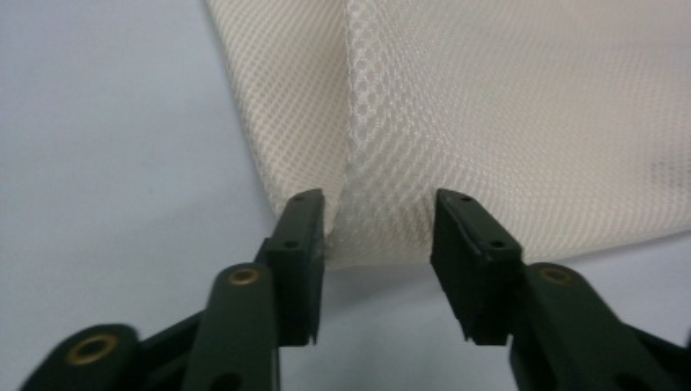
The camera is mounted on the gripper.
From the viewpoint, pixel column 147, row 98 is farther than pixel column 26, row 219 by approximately 0.027 m.
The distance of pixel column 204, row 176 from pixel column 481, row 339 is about 0.124 m.
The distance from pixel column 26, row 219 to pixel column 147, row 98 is 0.068 m.
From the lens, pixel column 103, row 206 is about 0.141 m away.
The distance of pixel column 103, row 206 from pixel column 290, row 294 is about 0.110 m.
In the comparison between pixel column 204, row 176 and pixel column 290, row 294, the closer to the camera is pixel column 290, row 294.
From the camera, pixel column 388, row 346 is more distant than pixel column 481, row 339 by 0.062 m.
